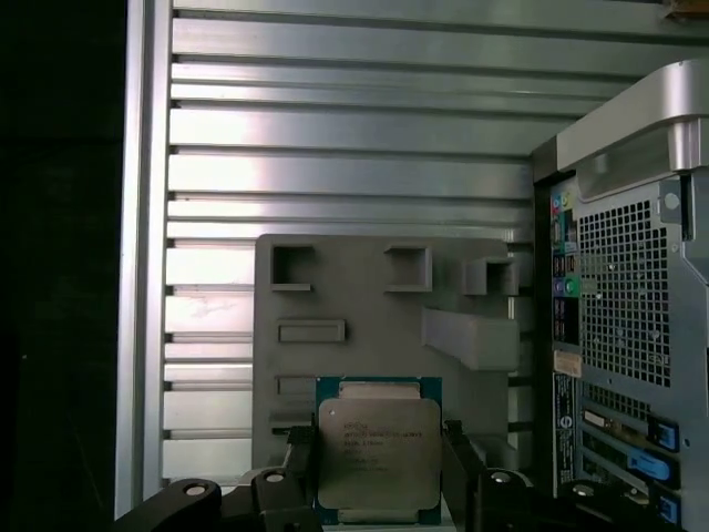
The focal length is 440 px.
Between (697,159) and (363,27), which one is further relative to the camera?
(363,27)

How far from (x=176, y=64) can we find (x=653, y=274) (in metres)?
0.395

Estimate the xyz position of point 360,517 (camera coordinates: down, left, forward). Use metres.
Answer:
(0.085, -0.003, 0.151)

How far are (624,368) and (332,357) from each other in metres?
0.212

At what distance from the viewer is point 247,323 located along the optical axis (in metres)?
0.372

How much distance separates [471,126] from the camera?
39.5cm

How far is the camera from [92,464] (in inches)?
45.86

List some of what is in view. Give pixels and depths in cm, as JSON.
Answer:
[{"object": "cpu", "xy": [378, 452], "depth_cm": 15.1}, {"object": "grey plastic tray", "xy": [366, 294], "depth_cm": 37.4}]

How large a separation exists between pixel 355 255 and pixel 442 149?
125 millimetres

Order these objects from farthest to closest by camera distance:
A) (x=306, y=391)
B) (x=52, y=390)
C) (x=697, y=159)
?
(x=52, y=390) > (x=306, y=391) > (x=697, y=159)

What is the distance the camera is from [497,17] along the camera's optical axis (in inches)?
15.78

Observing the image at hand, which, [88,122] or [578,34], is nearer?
[578,34]

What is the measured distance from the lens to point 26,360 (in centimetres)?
115.3

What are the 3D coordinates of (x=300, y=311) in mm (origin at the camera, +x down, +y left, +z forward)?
(35, 43, 369)

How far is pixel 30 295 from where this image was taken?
45.59 inches

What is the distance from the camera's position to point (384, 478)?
0.493 ft

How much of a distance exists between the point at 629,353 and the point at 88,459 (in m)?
1.330

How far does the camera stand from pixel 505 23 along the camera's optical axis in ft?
1.317
